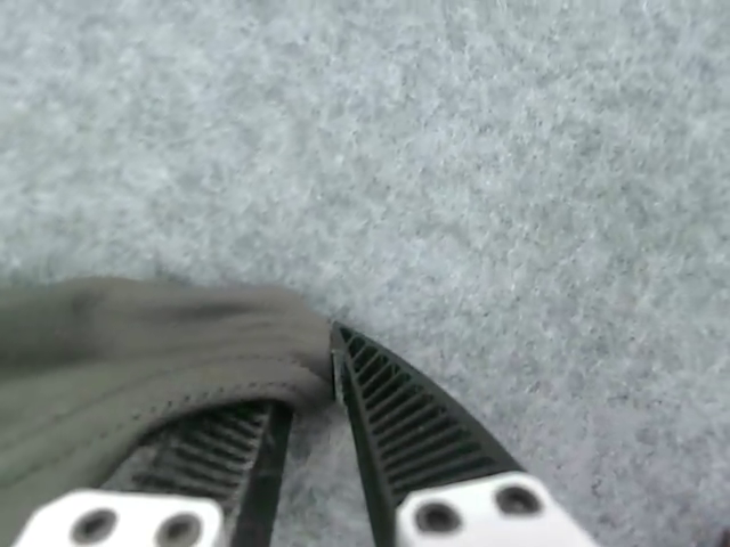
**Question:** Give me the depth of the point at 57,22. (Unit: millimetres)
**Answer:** 113

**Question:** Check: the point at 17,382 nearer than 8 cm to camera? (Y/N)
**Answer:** N.

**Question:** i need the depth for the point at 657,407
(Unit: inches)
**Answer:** 5.2

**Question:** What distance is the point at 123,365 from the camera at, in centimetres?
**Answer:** 11.2

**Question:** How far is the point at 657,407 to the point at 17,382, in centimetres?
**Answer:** 14.9

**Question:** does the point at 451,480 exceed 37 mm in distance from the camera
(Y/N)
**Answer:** Y.

